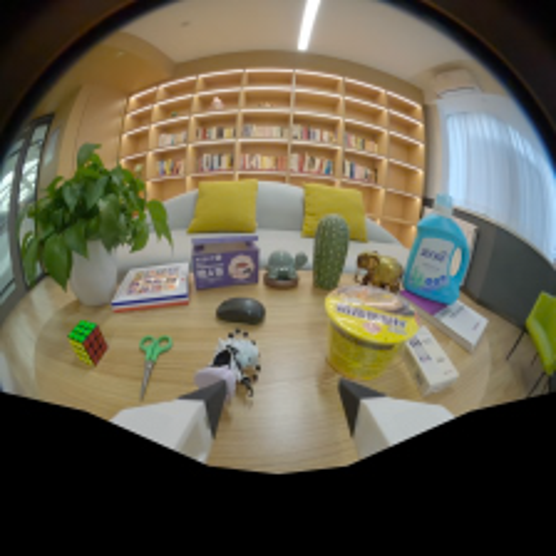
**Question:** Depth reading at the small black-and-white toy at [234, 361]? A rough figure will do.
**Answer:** approximately 0.25m

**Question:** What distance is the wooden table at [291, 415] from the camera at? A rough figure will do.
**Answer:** approximately 0.23m

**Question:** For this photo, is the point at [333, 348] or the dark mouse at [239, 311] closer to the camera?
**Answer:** the point at [333, 348]

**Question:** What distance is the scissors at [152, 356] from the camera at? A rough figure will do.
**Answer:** approximately 0.29m

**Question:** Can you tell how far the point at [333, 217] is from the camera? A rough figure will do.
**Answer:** approximately 0.48m

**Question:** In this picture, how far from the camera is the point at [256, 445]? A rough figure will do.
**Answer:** approximately 0.19m

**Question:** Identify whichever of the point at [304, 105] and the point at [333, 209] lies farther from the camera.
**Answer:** the point at [304, 105]

